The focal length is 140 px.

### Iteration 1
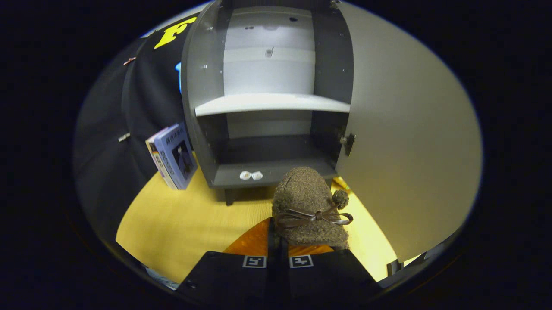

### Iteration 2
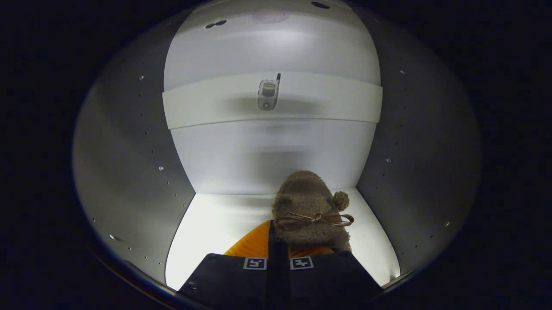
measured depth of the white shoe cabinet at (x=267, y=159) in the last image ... 208 mm
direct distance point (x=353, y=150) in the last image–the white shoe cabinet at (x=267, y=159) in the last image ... 138 mm
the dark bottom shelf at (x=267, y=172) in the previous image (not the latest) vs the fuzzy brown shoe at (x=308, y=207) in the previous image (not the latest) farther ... The dark bottom shelf
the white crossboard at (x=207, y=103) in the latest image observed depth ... 155 mm
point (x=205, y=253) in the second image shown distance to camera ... 132 mm
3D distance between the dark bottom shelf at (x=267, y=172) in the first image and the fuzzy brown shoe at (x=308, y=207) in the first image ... 233 mm
